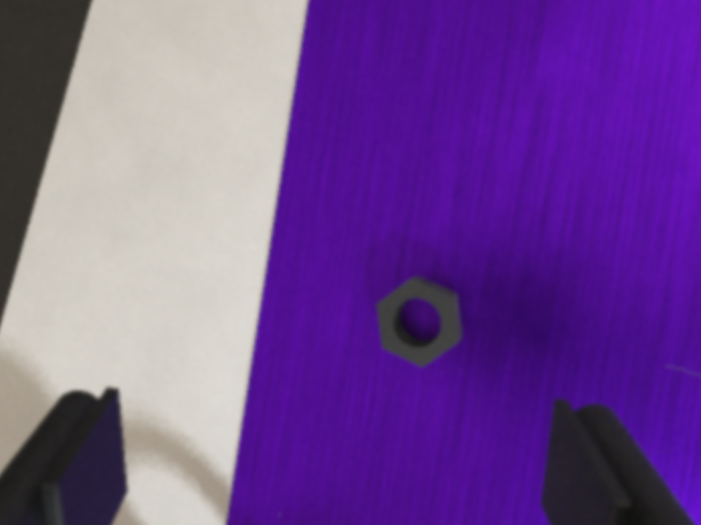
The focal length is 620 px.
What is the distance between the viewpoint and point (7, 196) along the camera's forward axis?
136.0 centimetres

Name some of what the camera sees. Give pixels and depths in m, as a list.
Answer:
- nut (403,338): 0.217 m

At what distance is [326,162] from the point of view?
0.758ft

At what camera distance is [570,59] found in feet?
0.679

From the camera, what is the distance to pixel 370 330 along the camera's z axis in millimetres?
230

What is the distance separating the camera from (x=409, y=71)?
221 mm

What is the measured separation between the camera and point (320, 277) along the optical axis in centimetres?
23.4

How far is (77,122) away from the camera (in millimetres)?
261

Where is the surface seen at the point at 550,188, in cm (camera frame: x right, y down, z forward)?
(6.7, -2.5, 21.1)

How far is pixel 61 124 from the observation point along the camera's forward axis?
26.4cm

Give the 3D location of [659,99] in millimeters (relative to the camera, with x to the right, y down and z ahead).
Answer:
(99, -53, 201)
